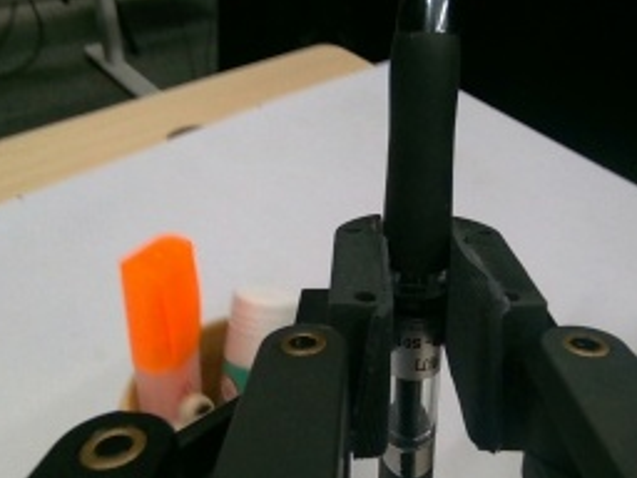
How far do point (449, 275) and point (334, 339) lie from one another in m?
0.03

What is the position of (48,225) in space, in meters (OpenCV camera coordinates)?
(-0.168, -0.008, 0.358)

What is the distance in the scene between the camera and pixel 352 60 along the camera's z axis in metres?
0.61

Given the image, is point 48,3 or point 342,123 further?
point 48,3

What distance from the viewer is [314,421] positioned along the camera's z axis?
6.0cm

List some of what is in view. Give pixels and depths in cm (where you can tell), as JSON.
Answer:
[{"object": "white tube", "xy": [262, 322]}, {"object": "orange highlighter", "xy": [160, 302], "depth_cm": 16.7}, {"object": "black pen", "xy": [419, 173], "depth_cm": 9.6}]

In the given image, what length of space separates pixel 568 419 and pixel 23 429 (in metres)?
0.27

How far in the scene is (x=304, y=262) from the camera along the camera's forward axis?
351 mm

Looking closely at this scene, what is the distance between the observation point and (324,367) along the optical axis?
0.231 ft

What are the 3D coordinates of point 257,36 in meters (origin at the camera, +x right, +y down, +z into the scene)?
(-0.152, -0.522, 1.433)

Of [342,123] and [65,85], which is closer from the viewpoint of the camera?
[342,123]

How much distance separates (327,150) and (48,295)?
22.7 cm

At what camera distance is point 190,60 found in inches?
72.75

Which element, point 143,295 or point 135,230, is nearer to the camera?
point 143,295

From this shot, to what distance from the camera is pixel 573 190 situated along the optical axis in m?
0.44

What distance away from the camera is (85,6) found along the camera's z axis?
205.6 centimetres

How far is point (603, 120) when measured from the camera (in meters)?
0.73

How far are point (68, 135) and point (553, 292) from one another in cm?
39.5
